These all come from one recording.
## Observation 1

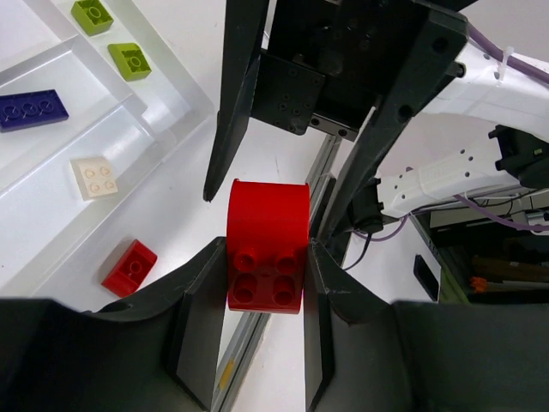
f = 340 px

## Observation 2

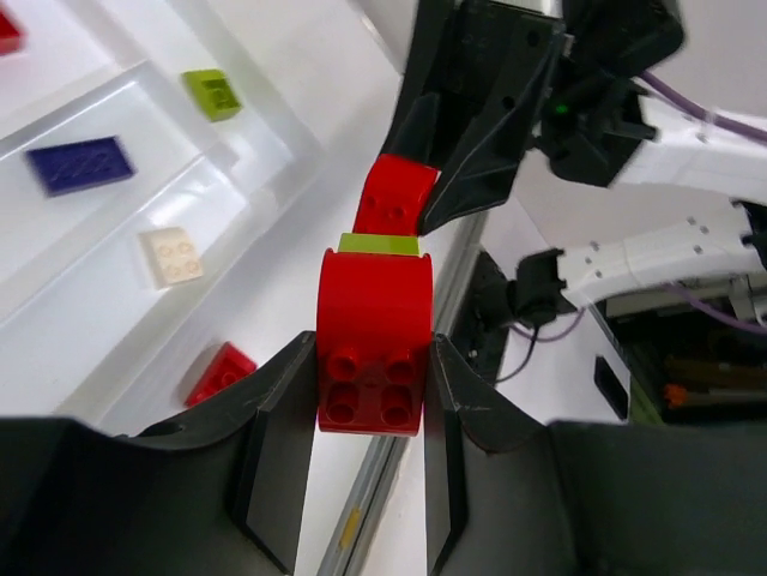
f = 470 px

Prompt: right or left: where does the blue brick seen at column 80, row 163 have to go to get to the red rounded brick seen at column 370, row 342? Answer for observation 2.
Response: right

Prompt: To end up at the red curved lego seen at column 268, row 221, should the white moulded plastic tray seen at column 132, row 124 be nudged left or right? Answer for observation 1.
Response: right

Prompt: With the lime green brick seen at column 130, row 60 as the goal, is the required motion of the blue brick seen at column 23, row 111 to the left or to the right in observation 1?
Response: right

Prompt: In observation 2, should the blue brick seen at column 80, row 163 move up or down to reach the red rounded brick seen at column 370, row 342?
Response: down

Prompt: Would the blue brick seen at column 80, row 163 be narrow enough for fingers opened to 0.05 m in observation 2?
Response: yes

